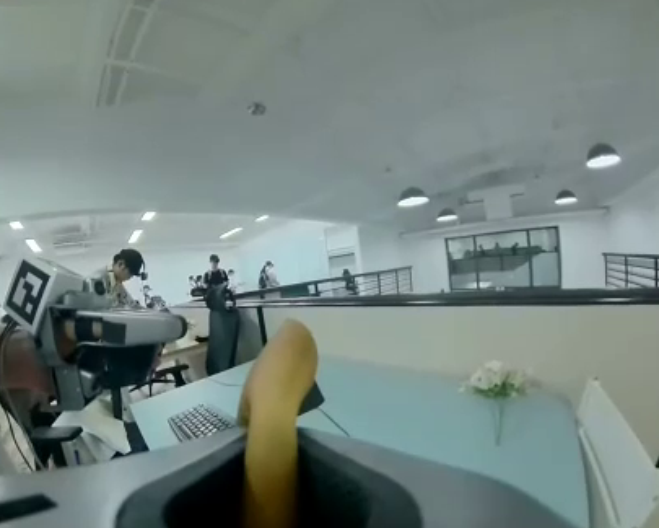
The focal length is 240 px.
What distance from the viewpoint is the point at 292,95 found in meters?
2.826

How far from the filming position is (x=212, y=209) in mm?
3255

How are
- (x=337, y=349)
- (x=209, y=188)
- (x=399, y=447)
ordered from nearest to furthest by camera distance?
(x=399, y=447) < (x=337, y=349) < (x=209, y=188)

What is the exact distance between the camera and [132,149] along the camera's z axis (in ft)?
6.924

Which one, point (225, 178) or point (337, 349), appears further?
point (225, 178)

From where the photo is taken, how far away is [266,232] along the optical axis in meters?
6.318

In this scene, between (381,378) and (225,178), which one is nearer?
(381,378)

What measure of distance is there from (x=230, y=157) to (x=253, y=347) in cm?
266.7

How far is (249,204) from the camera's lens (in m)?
3.688

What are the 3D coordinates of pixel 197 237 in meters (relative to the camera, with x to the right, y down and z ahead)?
(-3.265, -0.767, 5.593)

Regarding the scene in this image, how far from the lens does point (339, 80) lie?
9.313ft

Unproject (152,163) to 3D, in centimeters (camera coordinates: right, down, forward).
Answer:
(-198.6, -126.3, 233.4)

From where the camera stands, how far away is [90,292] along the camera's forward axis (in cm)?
18.2

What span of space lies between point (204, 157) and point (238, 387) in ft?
9.698

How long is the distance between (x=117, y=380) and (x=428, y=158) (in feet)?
18.299

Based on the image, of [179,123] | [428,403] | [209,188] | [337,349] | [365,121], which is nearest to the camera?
[428,403]

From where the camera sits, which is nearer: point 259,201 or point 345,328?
point 345,328

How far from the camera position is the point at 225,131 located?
2.739 m

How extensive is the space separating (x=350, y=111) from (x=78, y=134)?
3391 mm

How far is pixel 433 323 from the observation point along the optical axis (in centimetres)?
82.8

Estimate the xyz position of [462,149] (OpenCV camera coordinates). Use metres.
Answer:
(2.617, -2.238, 4.533)

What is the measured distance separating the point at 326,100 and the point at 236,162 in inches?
56.83

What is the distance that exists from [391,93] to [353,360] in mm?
3599
